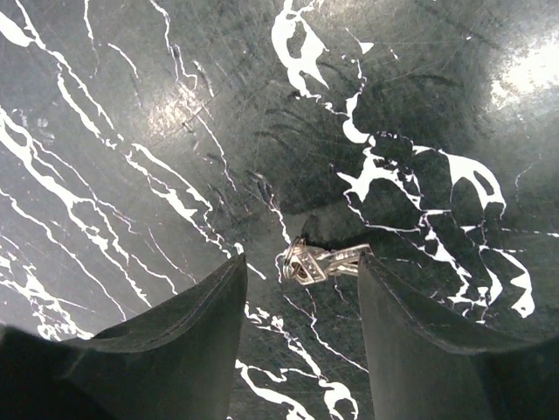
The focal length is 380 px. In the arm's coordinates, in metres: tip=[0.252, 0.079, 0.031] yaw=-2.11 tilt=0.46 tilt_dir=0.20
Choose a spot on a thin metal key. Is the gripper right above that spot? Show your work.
Thin metal key: at (312, 262)
Going straight down, the gripper lands at: (301, 232)
Error right in the picture ~ 0.006 m
Error up in the picture ~ -0.012 m
Picture right, in the arm's axes = (cos(yaw), sin(yaw)) = (cos(-2.11), sin(-2.11)) = (-0.513, -0.858)
Picture up, in the arm's axes = (-sin(yaw), cos(yaw)) = (0.858, -0.513)
Move = error right * picture right + error up * picture up = 0.006 * (-0.513, -0.858) + (-0.012) * (0.858, -0.513) = (-0.013, 0.001) m
New position = tip + move = (0.252, 0.079) + (-0.013, 0.001) = (0.239, 0.080) m
Distance to move = sqrt((-0.013)**2 + 0.001**2) = 0.013 m
Lined up (within 0.02 m)? 0.013 < 0.02, so yes
